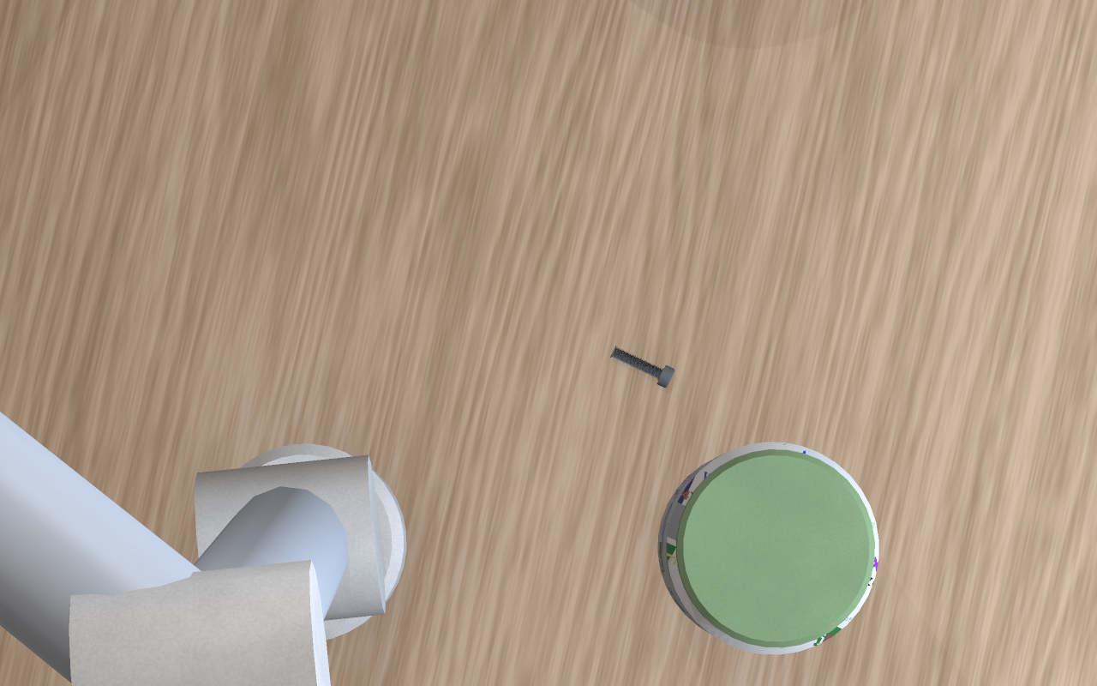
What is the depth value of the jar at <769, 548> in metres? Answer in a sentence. From where the picture was taken, the jar at <769, 548> is about 1.29 m away.
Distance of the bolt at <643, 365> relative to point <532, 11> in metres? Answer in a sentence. The 3D distance between point <532, 11> and the bolt at <643, 365> comes to 0.14 m.
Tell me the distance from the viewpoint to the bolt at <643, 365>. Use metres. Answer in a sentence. From the look of it, the bolt at <643, 365> is 1.43 m from the camera.
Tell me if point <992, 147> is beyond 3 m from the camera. no
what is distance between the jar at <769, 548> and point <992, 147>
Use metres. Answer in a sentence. A straight line from the jar at <769, 548> to point <992, 147> would be 0.22 m long.
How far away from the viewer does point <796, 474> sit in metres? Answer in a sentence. From the viewpoint of this photo, point <796, 474> is 1.29 m away.
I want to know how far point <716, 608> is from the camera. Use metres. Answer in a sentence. The camera depth at point <716, 608> is 1.29 m.
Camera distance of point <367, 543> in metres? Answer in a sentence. Relative to the camera, point <367, 543> sits at a depth of 1.30 m.
